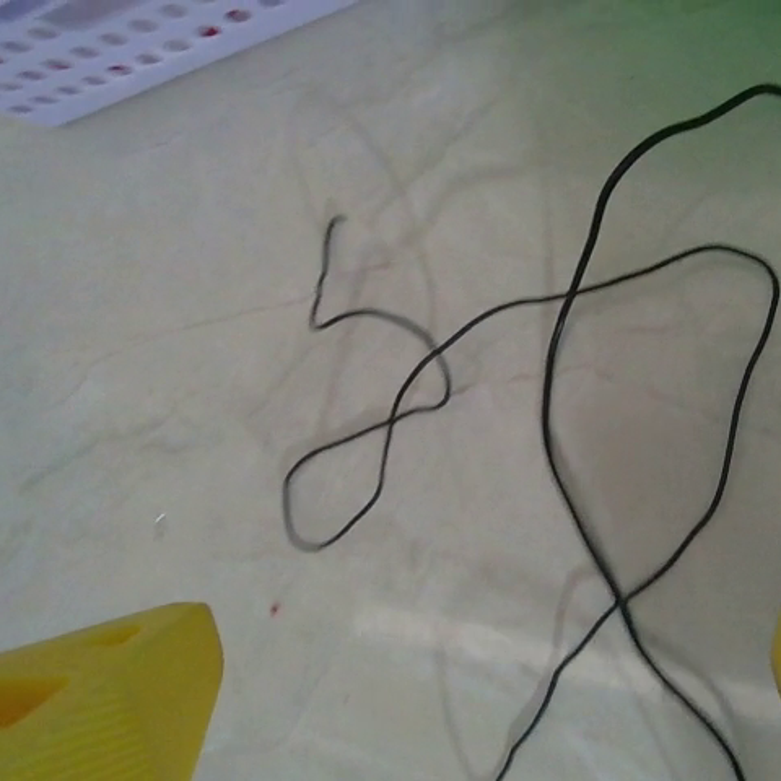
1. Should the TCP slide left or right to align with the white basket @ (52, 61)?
left
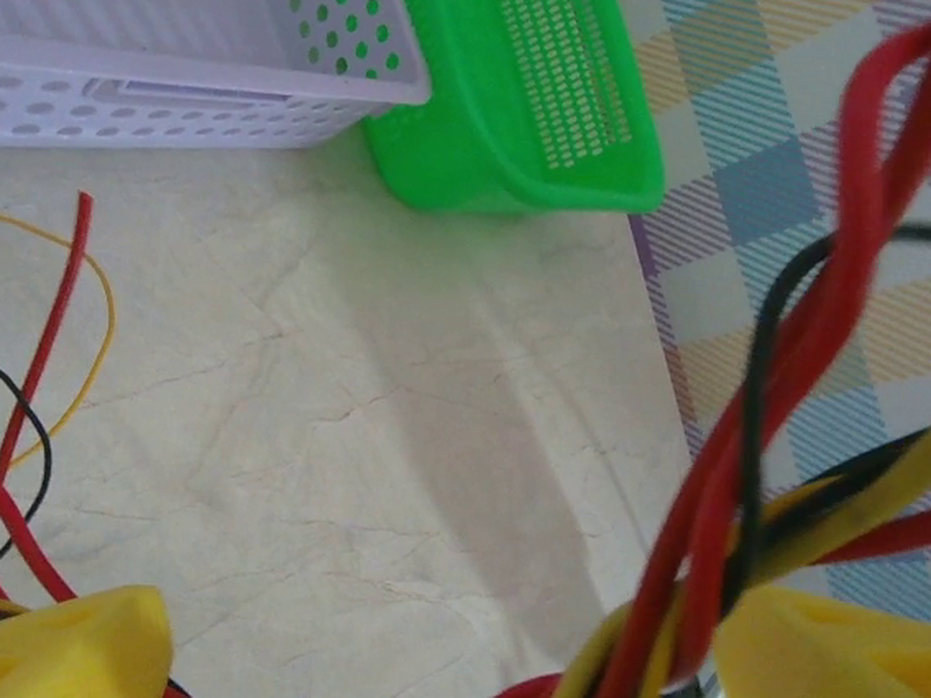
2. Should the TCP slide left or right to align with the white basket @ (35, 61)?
left
